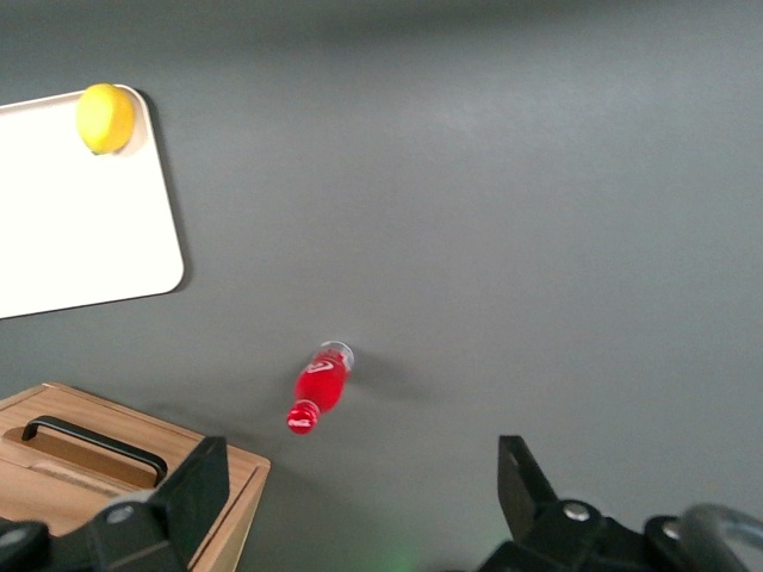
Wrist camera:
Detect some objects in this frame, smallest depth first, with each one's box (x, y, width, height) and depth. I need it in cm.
wooden box: [0, 384, 269, 188]; 48.5 cm
red bottle: [287, 342, 67, 93]; 51.1 cm
yellow lemon: [76, 83, 59, 71]; 55.3 cm
white tray: [0, 86, 184, 232]; 61.1 cm

